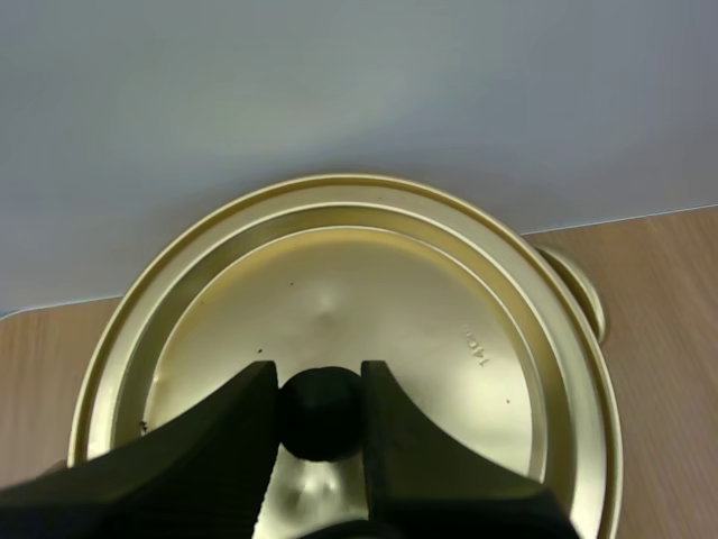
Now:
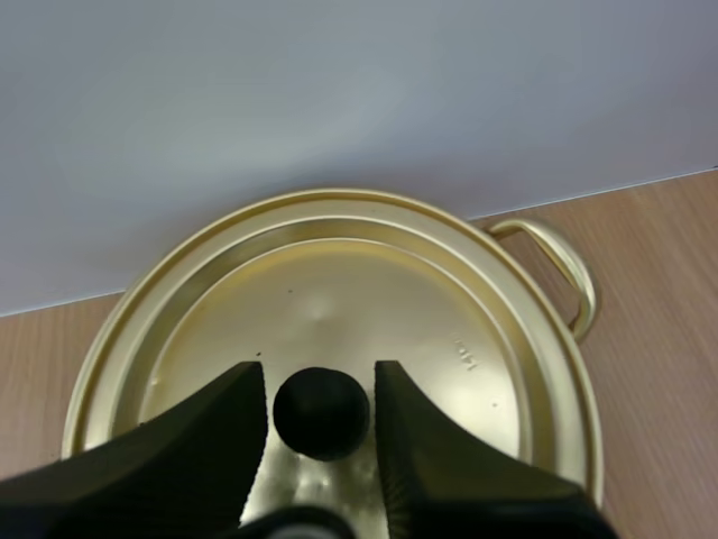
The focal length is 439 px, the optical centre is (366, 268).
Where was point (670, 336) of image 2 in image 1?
[678, 361]
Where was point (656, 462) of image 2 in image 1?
[659, 480]
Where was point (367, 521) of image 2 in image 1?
hidden
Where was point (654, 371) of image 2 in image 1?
[661, 393]
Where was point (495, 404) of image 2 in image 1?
[508, 401]
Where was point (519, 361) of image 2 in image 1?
[531, 365]
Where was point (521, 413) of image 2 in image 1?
[529, 413]
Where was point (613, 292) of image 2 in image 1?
[624, 315]
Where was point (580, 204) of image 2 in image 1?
[597, 231]
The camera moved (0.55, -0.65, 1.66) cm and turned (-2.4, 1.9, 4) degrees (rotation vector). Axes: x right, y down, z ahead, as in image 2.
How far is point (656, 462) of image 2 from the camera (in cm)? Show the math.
In image 1: (659, 480)
Lens distortion: small
With the camera's turn undone = (659, 480) rotated by (2.4, -1.9, -4) degrees = (646, 434)
Disparity in y = 434 - 462 = -28 px
Pixels from centre = 434 - 268 = 166 px
Depth = (focal length * move down - pixels from centre * move ahead) / disparity = (439 * (-0.65) - 166 * 1.66) / (-28) = (-285.35 - 275.56) / (-28) = -560.91 / (-28) = 20.0 cm
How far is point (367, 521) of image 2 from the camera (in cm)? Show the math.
In image 1: hidden, so can't triangulate
Estimated depth: about 12.9 cm
